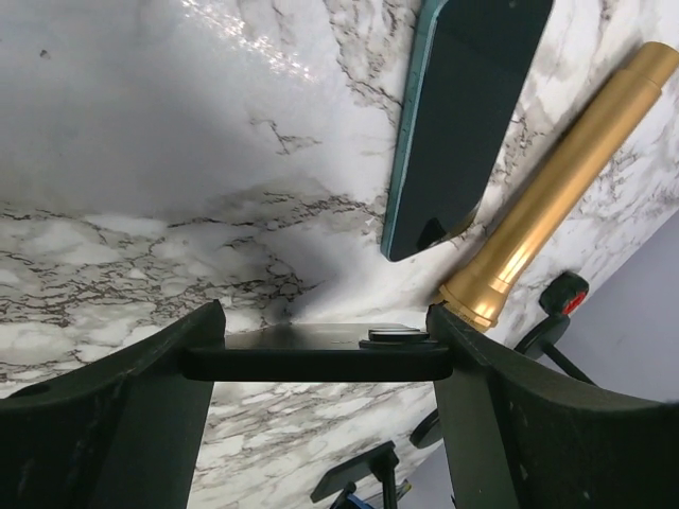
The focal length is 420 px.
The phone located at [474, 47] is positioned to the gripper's right.
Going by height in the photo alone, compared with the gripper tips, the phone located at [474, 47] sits higher.
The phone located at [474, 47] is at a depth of 17.4 centimeters.
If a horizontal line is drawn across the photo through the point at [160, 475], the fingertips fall above it.
